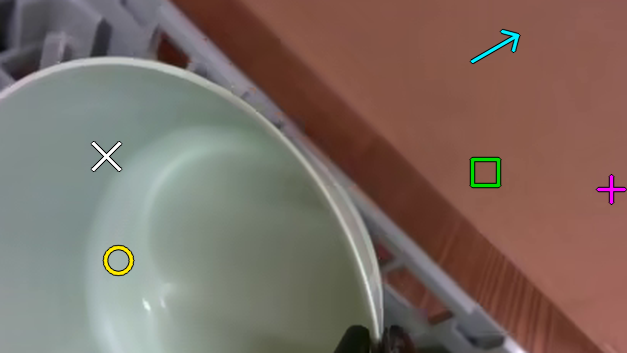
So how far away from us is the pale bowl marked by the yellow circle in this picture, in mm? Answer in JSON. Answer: {"value_mm": 148}
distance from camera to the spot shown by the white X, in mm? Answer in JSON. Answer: {"value_mm": 136}
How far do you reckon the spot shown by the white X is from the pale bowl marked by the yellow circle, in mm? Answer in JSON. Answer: {"value_mm": 31}
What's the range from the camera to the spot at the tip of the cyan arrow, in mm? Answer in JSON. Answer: {"value_mm": 347}
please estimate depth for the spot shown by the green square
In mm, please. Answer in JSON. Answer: {"value_mm": 436}
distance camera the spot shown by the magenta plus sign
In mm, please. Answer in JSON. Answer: {"value_mm": 385}
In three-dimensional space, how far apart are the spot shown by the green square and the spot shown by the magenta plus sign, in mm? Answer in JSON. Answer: {"value_mm": 105}
